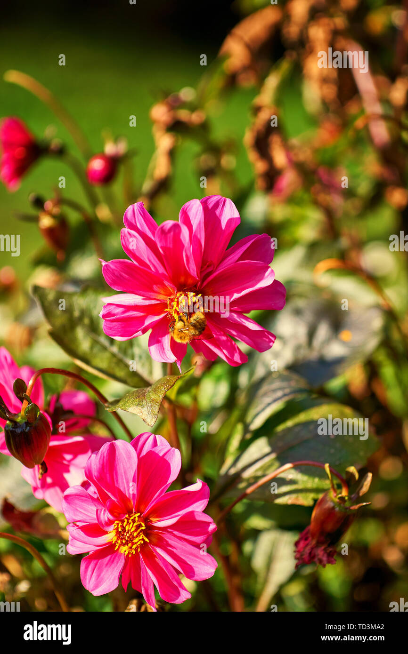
[request] Is the dark red seed pod at <28, 437> less than 0.48 m away from where the picture was taken? Return a boolean.
[reply] True
[request] For pixel <150, 483> and pixel <256, 540>, whose distance to the camera is larger? Reply in plain English.
[reply] Pixel <256, 540> lies farther out.
[request] Work out how far the green leaf at <292, 451> is from the camera's viewpoint. Reply in plain English.
[reply] Approximately 0.357 m.
[request] Let me know the depth of the reddish stem at <81, 381>. Reply in plain English.
[reply] That's 0.325 m.
[request] What's the depth to pixel <130, 324>? Reply in plain English.
[reply] The camera is 0.313 m from pixel <130, 324>.
[request] Give me the range from the camera to pixel <143, 496>. Reply in plain English.
[reply] Close to 0.311 m.
